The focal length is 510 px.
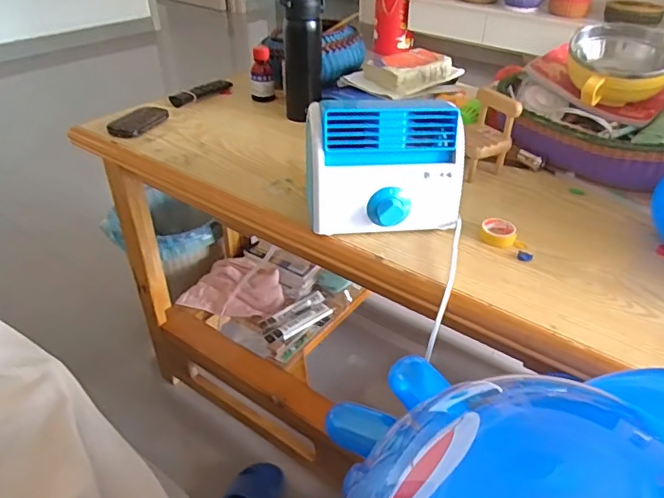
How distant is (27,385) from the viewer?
0.686m

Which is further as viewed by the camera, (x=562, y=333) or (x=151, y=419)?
(x=151, y=419)

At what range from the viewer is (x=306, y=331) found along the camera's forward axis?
1.095 metres

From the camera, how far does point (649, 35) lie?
2.378 ft

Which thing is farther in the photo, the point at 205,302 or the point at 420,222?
the point at 205,302

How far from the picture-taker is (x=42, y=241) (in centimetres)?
159.5

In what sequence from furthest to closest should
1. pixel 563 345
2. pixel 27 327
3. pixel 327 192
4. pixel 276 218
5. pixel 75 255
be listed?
pixel 75 255
pixel 27 327
pixel 276 218
pixel 327 192
pixel 563 345

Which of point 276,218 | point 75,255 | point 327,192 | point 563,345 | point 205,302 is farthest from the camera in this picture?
point 75,255

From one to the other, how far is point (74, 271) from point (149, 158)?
0.820 metres

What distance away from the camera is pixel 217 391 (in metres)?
1.138

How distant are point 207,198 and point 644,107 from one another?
0.677 metres

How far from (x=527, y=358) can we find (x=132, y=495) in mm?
458

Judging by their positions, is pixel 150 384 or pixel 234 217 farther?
pixel 150 384

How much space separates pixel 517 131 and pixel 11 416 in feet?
2.603

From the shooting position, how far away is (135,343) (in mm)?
1447

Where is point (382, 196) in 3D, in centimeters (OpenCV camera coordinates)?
(6.2, -6.4, 62.4)

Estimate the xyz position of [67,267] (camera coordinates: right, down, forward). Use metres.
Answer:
(-0.746, 0.054, 1.492)

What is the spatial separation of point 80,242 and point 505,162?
1260 mm

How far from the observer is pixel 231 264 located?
1219 mm

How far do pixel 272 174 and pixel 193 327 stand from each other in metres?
0.497

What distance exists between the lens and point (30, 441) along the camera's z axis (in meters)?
0.608

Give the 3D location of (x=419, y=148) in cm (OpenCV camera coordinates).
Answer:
(10.6, -12.2, 61.3)

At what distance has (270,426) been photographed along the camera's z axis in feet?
3.562
